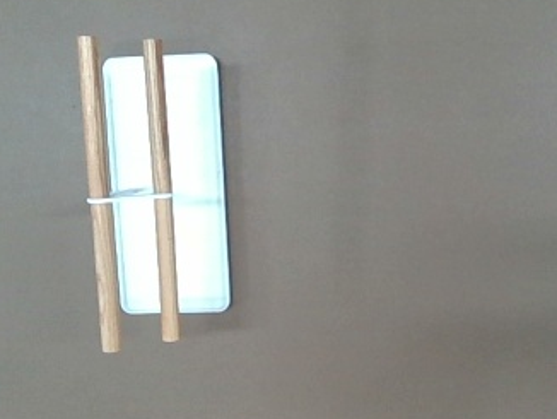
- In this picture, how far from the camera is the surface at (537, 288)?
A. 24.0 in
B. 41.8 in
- A
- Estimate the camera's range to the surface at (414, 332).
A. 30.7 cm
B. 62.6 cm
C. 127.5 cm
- B
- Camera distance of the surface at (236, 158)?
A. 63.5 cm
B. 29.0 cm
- A
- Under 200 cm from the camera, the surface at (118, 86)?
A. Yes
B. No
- A
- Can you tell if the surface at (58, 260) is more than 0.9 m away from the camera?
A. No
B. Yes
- A
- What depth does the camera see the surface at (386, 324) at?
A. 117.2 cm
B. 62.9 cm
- B
